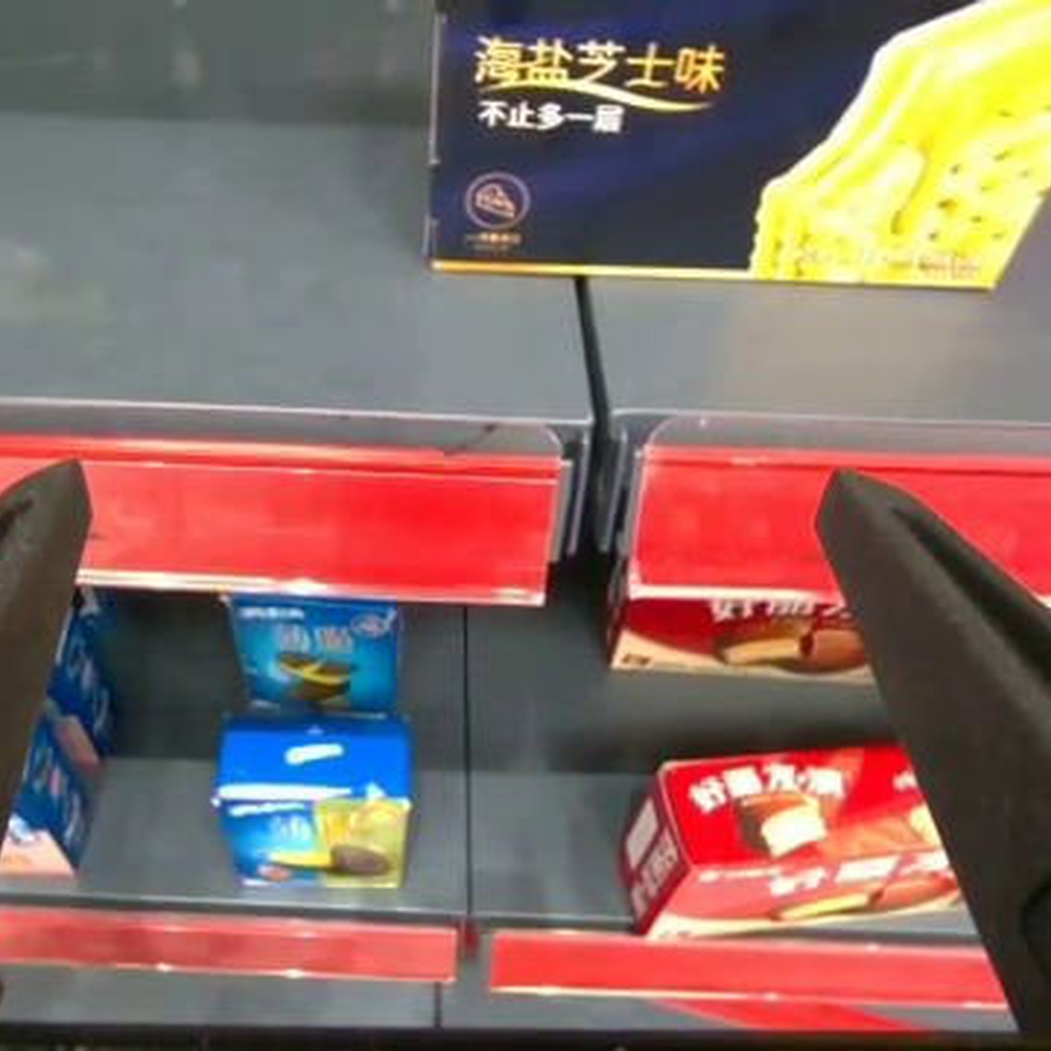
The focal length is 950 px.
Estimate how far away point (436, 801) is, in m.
0.59
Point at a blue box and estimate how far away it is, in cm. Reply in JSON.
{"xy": [316, 772], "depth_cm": 47.3}
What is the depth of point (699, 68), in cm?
22.8
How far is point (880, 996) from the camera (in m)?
0.55
